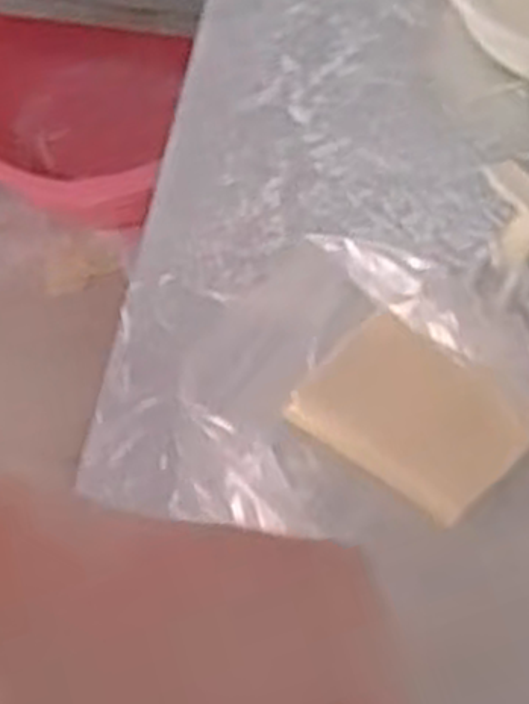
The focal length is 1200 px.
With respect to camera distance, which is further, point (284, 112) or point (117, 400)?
point (284, 112)

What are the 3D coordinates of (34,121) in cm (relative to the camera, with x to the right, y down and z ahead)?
(-33.6, -33.6, 174.3)

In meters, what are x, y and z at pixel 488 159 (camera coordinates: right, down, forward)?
(0.130, -0.112, 0.696)

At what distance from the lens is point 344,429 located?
599 mm

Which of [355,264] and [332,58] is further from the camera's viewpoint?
[332,58]

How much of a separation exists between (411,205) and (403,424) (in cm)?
15.2

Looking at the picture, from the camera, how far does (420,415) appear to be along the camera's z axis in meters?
0.590

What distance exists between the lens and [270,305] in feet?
2.077

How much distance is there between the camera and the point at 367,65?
28.84 inches

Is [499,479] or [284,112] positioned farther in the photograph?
[284,112]

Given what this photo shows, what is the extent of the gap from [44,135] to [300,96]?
42.95 inches

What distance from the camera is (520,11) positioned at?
2.296 feet

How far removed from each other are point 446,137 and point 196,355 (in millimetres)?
232

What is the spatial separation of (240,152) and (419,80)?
4.66 inches

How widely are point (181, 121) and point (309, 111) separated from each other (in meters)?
0.078

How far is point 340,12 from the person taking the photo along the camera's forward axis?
0.753 meters

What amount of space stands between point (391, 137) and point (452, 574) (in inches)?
10.49

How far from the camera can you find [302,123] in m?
0.714

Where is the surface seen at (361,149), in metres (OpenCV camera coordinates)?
(0.057, -0.120, 0.705)

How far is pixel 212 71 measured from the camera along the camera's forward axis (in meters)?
0.742

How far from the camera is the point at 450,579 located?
0.581m
